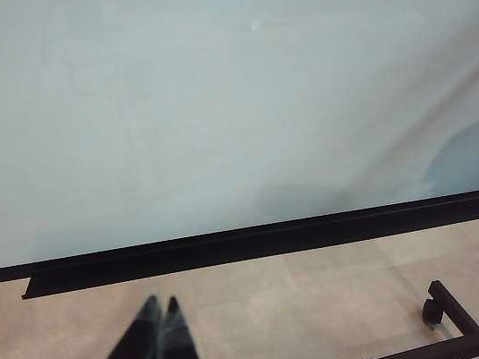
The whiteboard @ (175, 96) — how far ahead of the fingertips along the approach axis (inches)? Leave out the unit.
8.6

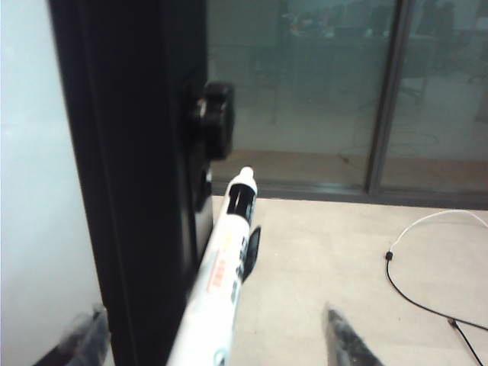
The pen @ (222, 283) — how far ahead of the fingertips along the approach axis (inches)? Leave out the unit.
0.7

